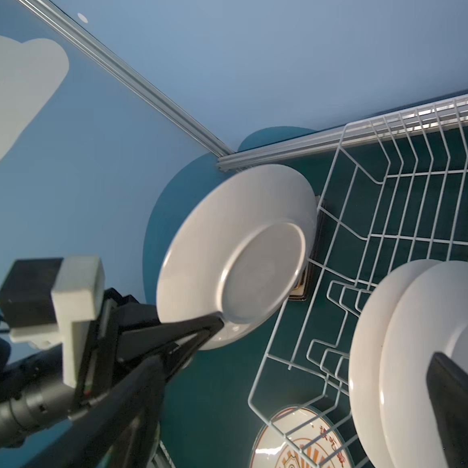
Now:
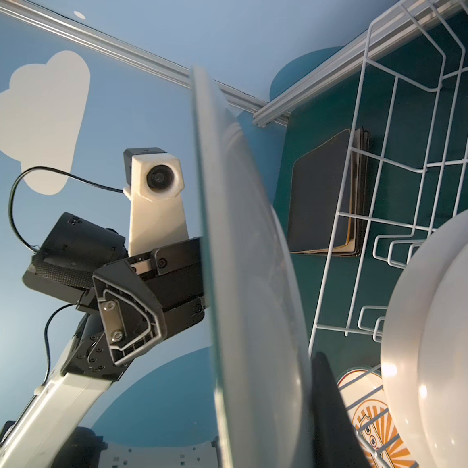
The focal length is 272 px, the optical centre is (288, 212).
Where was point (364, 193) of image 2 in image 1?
[319, 246]
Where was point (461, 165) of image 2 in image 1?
[395, 239]
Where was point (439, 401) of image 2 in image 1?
[395, 384]
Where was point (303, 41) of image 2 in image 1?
[286, 116]
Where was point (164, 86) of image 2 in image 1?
[141, 106]
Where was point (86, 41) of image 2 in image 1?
[75, 41]
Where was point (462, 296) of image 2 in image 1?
[413, 312]
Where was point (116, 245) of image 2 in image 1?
moved
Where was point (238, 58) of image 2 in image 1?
[224, 109]
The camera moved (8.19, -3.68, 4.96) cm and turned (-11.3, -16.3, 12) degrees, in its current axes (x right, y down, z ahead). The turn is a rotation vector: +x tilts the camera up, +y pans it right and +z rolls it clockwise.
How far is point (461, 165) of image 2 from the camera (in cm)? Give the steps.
In image 1: (395, 239)
Lens distortion: small
Without the rotation = (395, 239) rotated by (11.3, 16.3, -12) degrees = (498, 149)
Disparity in x = 498 − 461 = 37 px
Pixels from centre = 498 − 288 = 210 px
Depth = (focal length × move right − pixels from centre × move ahead) / disparity = (272 × 8.19 − 210 × 4.96) / 37 = (2227.68 − 1041.6) / 37 = 1186.08 / 37 = 32.1 cm
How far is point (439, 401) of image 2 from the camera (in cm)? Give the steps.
In image 1: (395, 384)
Lens distortion: small, but non-square pixels can throw off triangulation
Estimated depth ≈ 14.9 cm
